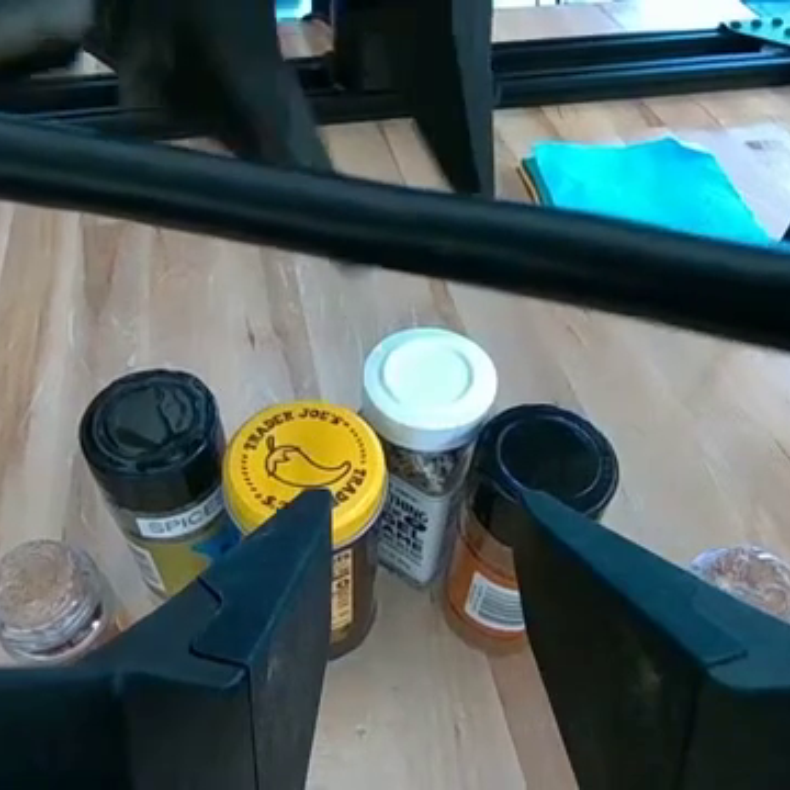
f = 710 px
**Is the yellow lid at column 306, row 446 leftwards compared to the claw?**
Yes

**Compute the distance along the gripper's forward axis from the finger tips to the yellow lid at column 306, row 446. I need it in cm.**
Approximately 10.1cm

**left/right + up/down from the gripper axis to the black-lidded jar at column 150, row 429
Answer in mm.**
76mm to the left, 31mm down

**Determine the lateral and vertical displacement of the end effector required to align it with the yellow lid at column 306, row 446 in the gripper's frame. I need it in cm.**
2.7cm to the left, 3.3cm down

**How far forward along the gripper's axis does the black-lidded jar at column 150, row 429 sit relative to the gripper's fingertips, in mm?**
Approximately 109mm

